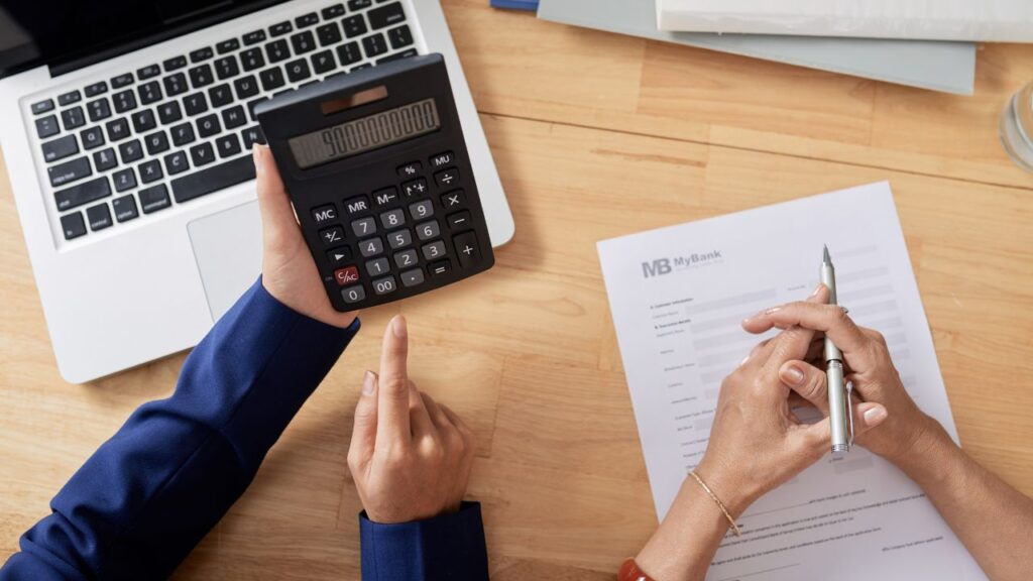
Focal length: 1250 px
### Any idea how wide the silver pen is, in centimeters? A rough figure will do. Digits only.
1

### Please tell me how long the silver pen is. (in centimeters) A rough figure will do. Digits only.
14

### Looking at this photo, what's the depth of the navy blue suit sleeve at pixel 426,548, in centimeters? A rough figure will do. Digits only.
86

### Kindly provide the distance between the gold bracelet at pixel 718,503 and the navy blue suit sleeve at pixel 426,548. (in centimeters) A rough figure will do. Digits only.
20

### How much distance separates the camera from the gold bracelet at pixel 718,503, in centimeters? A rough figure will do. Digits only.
87

